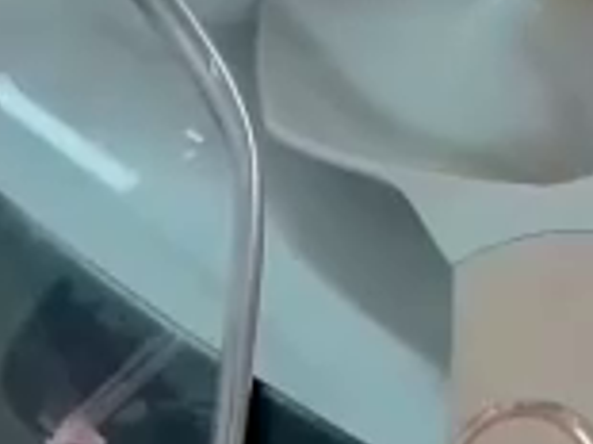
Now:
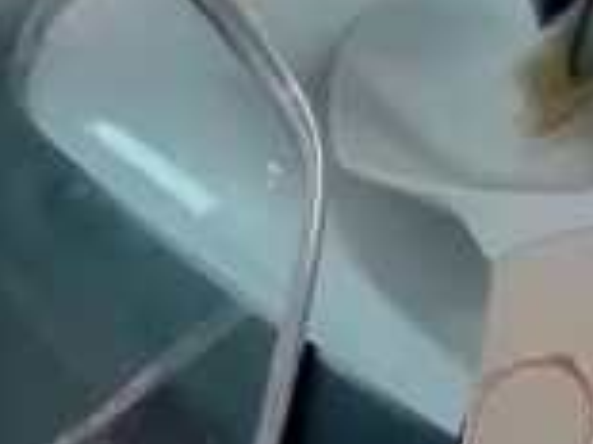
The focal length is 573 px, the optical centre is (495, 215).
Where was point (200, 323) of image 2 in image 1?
[131, 342]
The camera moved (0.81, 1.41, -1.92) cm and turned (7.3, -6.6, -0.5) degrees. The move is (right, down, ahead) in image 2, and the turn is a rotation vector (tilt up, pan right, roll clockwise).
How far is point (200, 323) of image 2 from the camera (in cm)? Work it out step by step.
Same point in image 1: (131, 342)
Lens distortion: too large to triangulate
Estimated depth: about 13.4 cm
